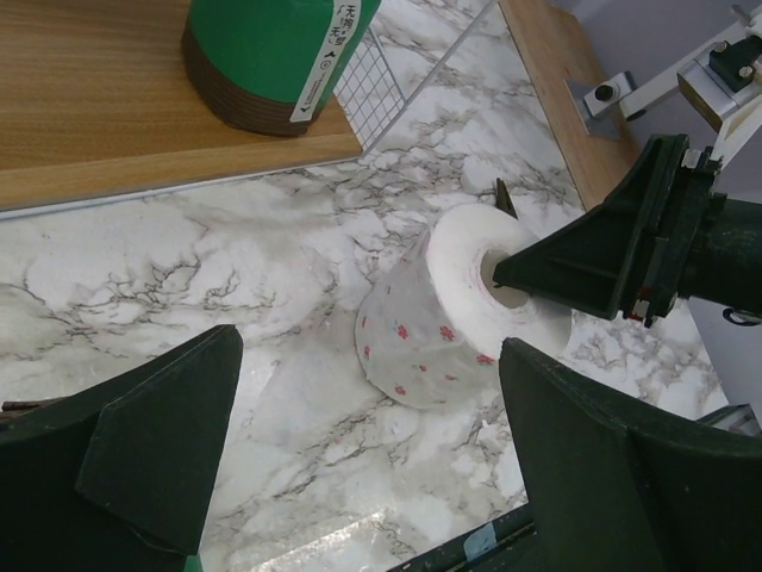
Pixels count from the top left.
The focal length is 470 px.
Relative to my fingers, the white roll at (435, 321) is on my right.
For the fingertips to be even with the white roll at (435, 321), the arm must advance 79 mm.
